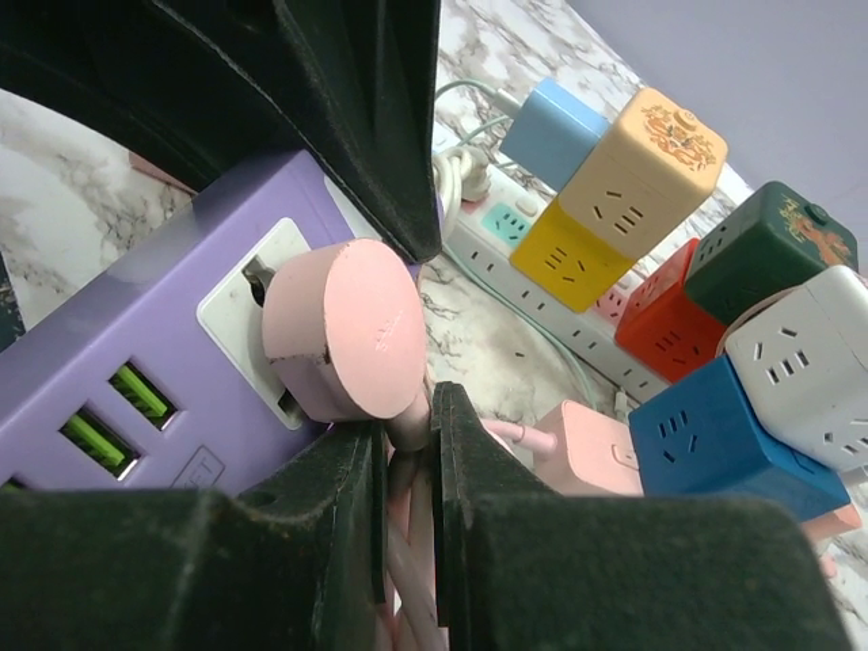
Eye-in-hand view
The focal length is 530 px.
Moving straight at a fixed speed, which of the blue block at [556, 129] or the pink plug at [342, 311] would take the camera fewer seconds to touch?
the pink plug
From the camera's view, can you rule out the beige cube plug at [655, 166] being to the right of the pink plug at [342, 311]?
no
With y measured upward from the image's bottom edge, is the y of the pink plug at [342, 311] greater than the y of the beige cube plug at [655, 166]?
no
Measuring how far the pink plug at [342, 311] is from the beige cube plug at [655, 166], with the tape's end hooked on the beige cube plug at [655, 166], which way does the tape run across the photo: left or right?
left
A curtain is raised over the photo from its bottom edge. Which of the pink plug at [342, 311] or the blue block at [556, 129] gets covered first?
the pink plug
